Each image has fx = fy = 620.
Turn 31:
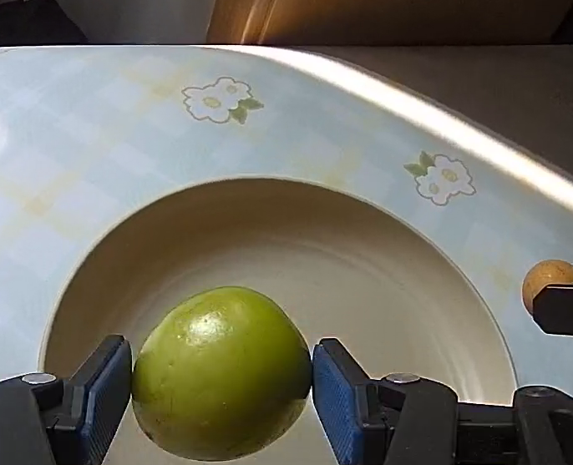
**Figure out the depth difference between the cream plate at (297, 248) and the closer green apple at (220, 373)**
15.2 cm

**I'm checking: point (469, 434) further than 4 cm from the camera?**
yes

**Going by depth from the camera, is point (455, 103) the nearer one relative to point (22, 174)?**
no

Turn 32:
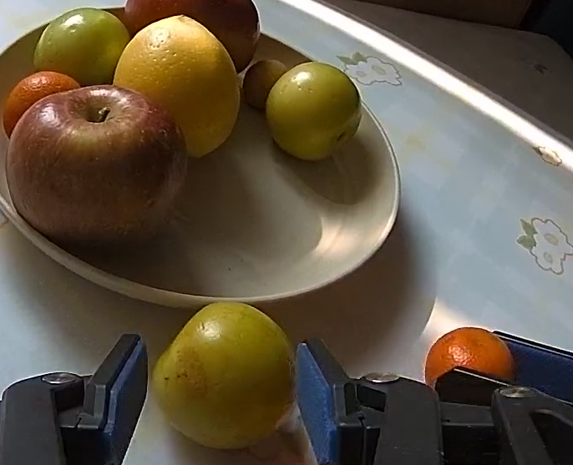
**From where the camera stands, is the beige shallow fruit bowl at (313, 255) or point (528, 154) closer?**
the beige shallow fruit bowl at (313, 255)

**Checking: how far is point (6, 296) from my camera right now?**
21.1 cm

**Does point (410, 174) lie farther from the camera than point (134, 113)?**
yes

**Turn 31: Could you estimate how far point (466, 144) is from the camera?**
38.7 cm

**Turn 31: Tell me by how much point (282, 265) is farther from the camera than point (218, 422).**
14.6 cm

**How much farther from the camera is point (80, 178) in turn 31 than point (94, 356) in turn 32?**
7.6 cm

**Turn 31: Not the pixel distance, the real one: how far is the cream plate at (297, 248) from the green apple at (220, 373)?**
15.5 cm

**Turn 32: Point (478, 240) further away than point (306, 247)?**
yes

